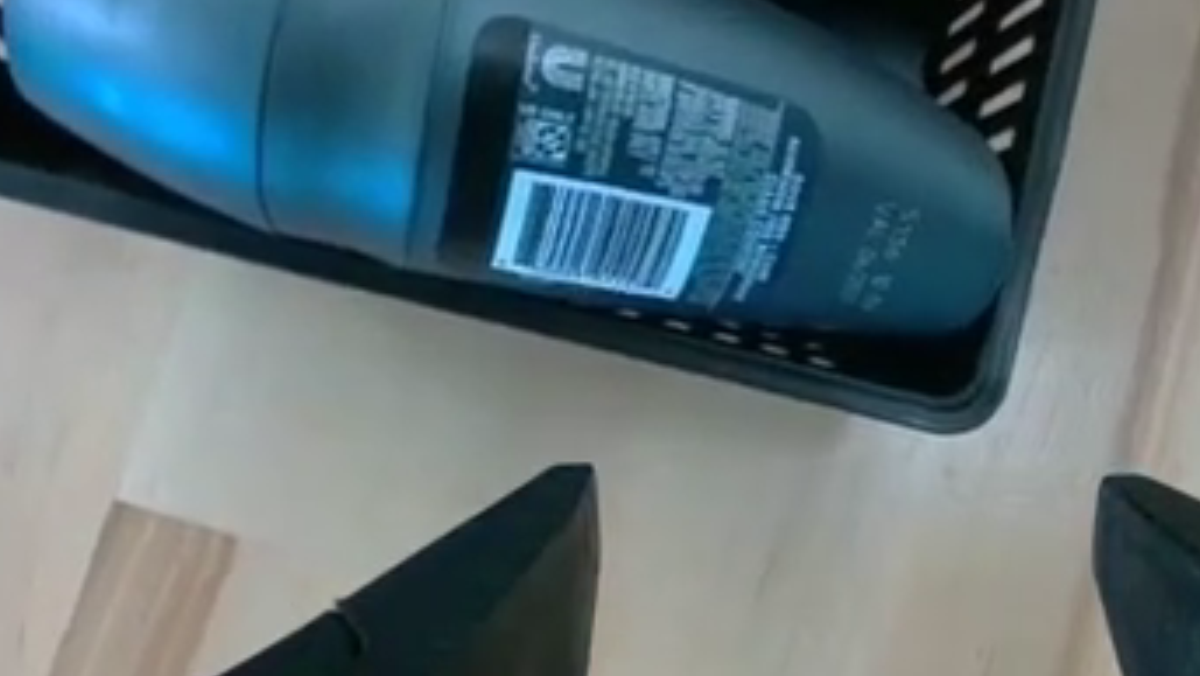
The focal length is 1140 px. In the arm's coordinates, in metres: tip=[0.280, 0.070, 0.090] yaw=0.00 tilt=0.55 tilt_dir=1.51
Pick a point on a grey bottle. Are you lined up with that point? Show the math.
Grey bottle: at (362, 47)
Spot straight below the gripper: (790, 532)
Error right in the image ≈ -0.051 m
Error up in the image ≈ 0.049 m
Image right, in the arm's axes = (cos(yaw), sin(yaw)) = (cos(0.00), sin(0.00)) = (1.000, 0.000)
Image up, in the arm's axes = (-sin(yaw), cos(yaw)) = (0.000, 1.000)
Move = error right × image right + error up × image up = -0.051 × (1.000, 0.000) + 0.049 × (0.000, 1.000) = (-0.051, 0.049) m
Goal = tip + move = (0.280, 0.070) + (-0.051, 0.049) = (0.229, 0.119) m
Distance to move = √((-0.051)² + 0.049²) = 0.071 m
Lined up (within 0.02 m)? 0.071 ≥ 0.02, so no
